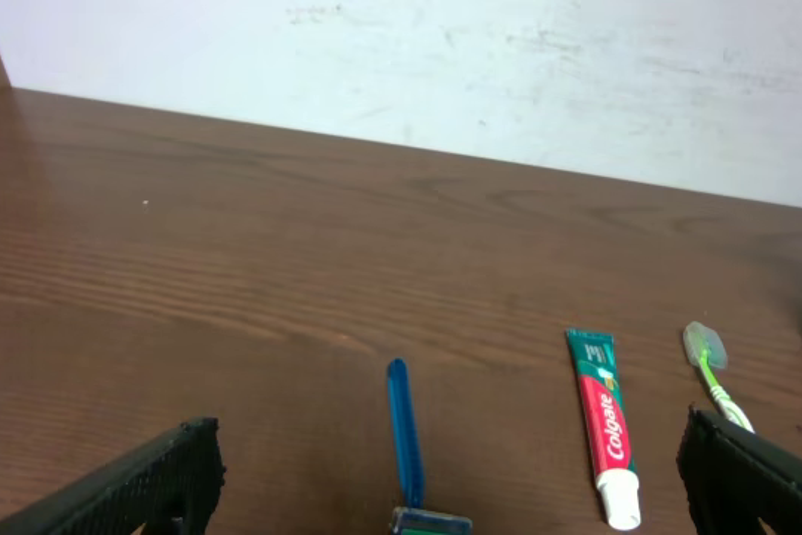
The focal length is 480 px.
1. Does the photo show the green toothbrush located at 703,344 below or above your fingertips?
above
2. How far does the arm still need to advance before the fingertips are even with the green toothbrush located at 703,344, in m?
0.222 meters
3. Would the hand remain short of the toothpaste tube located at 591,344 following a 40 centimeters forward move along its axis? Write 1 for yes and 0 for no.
0
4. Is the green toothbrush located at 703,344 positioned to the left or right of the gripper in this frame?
right
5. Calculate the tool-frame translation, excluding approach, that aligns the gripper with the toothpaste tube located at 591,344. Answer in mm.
right: 106 millimeters, down: 125 millimeters
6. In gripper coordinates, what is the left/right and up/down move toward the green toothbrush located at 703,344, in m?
right: 0.193 meters, down: 0.133 meters
